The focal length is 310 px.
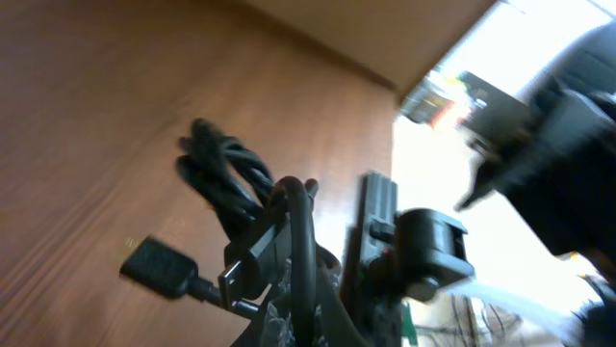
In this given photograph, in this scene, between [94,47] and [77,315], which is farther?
[94,47]

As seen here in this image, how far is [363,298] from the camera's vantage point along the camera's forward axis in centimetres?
39.9

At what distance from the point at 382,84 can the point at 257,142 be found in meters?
0.421

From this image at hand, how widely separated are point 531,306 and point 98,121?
571 mm

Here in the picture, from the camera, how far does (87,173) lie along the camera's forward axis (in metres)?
0.371

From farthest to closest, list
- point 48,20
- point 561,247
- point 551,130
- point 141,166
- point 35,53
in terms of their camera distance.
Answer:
point 48,20, point 35,53, point 141,166, point 561,247, point 551,130

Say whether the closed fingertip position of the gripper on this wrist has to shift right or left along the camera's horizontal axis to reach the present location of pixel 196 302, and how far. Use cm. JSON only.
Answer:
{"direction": "left", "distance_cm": 12.3}

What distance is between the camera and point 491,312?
1478mm

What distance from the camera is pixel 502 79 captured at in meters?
2.332

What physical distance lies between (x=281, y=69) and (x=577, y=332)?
0.602 meters

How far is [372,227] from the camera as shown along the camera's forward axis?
1.528ft

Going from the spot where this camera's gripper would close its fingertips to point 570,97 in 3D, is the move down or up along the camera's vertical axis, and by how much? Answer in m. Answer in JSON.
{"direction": "up", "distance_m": 0.070}

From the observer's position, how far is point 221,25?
2.106 ft

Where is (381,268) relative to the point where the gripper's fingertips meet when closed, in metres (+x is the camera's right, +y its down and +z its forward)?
(0.091, 0.082, 0.289)

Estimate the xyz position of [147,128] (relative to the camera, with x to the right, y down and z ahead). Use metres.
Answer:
(-0.226, -0.064, 0.437)

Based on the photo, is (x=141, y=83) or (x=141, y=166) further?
(x=141, y=83)

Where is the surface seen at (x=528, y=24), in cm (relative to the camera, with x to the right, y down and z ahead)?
(144.3, -97.9, 202.4)

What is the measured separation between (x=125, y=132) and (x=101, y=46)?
0.575ft

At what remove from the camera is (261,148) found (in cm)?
50.3

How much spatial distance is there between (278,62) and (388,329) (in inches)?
20.81

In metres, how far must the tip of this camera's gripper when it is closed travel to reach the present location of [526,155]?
0.122

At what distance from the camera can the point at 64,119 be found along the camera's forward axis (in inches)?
15.58

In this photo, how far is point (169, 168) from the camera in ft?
1.376

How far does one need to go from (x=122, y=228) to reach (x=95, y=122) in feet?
0.521

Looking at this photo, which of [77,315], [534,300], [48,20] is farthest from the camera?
[48,20]

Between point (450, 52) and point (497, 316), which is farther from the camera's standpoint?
point (497, 316)

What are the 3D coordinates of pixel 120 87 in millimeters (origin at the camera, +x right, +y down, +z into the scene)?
(-278, -128, 458)
